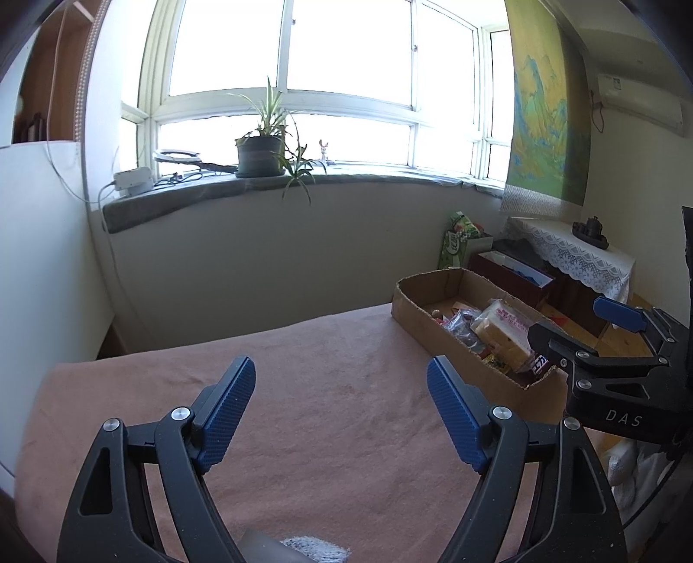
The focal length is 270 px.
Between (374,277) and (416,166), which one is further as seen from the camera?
(416,166)

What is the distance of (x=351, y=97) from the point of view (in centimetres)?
127.8

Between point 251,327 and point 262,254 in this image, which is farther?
point 251,327

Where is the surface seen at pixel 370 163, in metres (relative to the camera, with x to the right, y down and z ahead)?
(0.175, -0.775, 1.526)

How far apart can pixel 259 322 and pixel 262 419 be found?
58.1 cm

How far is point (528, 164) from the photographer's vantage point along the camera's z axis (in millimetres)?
989

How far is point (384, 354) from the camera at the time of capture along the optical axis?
1.161 ft

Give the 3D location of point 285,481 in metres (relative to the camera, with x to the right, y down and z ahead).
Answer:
(-0.051, 0.177, 0.193)

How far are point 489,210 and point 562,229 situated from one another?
512mm

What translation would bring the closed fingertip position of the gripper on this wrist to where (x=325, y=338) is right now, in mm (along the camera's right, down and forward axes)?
(-24, 37, 251)

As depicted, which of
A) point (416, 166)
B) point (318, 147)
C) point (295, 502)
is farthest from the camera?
point (416, 166)

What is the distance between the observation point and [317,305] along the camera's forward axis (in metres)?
0.875

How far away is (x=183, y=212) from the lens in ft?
1.894

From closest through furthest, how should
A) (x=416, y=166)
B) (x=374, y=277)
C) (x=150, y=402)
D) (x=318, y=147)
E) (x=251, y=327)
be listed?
(x=150, y=402) → (x=251, y=327) → (x=374, y=277) → (x=318, y=147) → (x=416, y=166)

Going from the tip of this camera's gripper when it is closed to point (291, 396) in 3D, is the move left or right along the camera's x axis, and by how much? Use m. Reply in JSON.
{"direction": "left", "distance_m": 0.058}

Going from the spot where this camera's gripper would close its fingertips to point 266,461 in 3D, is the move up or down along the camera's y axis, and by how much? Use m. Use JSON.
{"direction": "down", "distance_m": 0.133}

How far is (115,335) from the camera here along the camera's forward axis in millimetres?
604

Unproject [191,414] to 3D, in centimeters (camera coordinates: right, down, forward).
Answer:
(-4.9, 4.1, 7.0)

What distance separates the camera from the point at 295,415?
0.264 meters

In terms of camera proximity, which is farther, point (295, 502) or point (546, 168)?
point (546, 168)

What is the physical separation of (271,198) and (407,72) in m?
1.538

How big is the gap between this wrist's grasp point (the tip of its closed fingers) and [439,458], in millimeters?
184

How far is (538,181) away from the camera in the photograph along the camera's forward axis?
1.074 metres

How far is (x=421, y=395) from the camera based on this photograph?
11.41 inches

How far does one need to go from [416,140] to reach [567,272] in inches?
49.82

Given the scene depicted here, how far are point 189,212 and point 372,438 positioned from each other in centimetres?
64.5

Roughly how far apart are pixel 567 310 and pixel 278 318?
149.0cm
